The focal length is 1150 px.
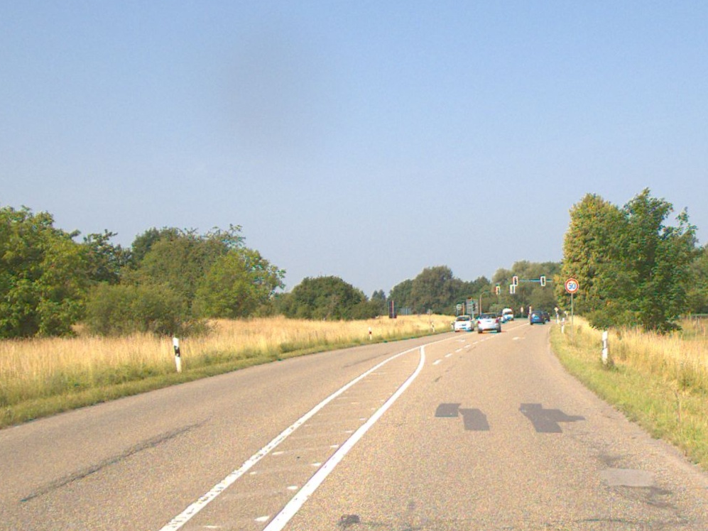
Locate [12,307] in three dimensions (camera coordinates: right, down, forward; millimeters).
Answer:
(-15502, 1833, 53980)

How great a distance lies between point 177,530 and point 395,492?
7.75 feet

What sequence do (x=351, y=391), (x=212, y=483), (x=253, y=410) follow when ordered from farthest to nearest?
(x=351, y=391), (x=253, y=410), (x=212, y=483)

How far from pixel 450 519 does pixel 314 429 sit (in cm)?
672

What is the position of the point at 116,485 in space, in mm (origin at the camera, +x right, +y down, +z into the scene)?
(-2122, 1889, 10486)

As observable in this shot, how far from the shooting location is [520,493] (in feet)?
32.0

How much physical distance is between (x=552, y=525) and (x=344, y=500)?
200cm

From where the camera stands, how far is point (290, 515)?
878 cm

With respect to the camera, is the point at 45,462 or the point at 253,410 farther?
the point at 253,410

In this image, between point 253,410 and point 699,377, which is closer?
point 253,410

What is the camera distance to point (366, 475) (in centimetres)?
1098

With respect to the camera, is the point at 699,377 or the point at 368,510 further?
the point at 699,377

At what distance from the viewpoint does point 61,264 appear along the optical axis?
56245mm

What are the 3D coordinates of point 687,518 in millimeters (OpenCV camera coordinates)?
(2614, 1889, 8743)

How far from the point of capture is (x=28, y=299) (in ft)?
181

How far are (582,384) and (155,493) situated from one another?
16049 mm

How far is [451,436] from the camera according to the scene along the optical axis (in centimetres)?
1425

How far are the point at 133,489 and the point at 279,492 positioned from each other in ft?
4.26

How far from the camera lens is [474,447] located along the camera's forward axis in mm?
13248

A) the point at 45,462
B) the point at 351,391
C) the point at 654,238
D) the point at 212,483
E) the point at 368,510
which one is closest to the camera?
the point at 368,510

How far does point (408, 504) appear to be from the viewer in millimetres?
9272

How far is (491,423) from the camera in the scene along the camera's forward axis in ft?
52.5

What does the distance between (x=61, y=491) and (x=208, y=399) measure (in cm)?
1140
